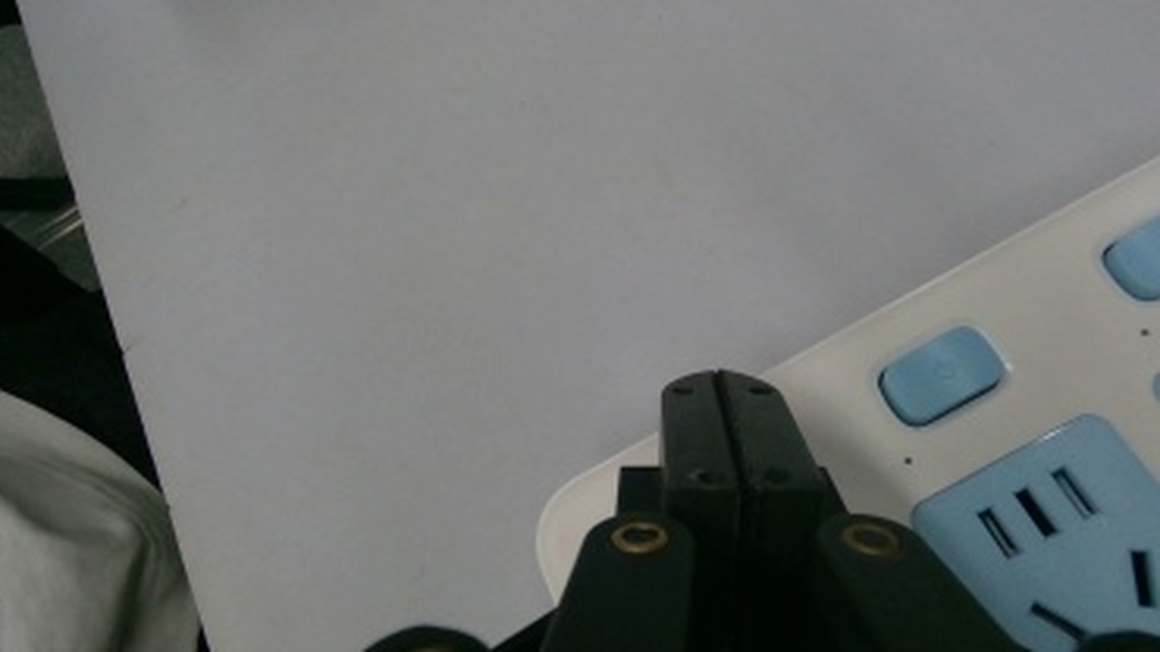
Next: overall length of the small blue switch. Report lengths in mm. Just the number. 18
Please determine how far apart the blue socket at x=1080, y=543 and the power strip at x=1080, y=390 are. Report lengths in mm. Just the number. 24
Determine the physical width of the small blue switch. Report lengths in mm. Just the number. 12
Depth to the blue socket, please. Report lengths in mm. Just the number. 99
